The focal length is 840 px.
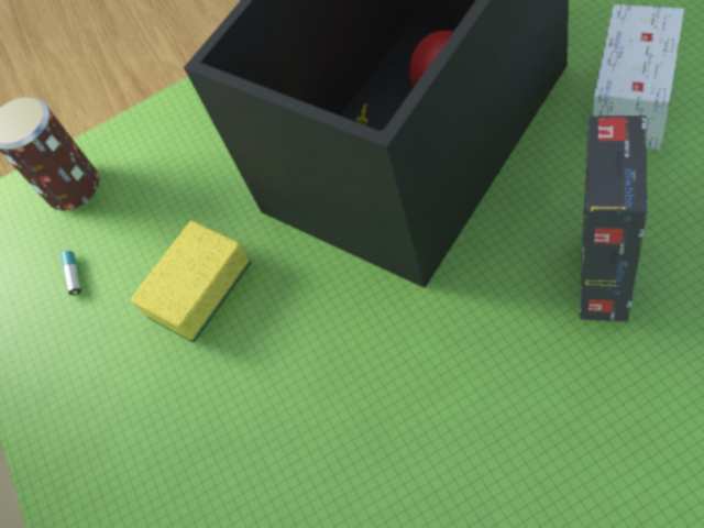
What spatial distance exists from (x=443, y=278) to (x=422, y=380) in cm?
10.4

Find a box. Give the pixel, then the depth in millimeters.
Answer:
(639, 66), 788 millimeters

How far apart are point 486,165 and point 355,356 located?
22.1 cm

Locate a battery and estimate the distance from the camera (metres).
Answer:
(70, 273), 0.877 metres

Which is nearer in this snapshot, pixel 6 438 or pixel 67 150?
pixel 6 438

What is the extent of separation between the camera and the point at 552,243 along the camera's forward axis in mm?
796

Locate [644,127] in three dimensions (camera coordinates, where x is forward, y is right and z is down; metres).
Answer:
(0.626, 0.216, -0.101)

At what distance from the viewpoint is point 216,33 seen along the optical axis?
2.328ft

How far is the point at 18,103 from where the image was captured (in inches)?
33.90

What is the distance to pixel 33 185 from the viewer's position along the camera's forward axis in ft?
2.94

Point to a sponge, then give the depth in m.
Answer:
(191, 281), 0.811 m

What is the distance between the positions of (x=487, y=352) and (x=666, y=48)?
0.33 m

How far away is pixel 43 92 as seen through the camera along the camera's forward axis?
223.8 cm

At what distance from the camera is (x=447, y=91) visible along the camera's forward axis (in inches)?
26.16

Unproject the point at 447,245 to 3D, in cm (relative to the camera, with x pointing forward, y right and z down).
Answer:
(80.4, 9.1, -1.7)

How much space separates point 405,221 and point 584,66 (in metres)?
0.33

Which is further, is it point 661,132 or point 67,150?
point 67,150

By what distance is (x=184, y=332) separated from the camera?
801 millimetres

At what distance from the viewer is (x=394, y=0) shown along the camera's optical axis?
92.2 centimetres

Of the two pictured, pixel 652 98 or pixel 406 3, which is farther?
pixel 406 3
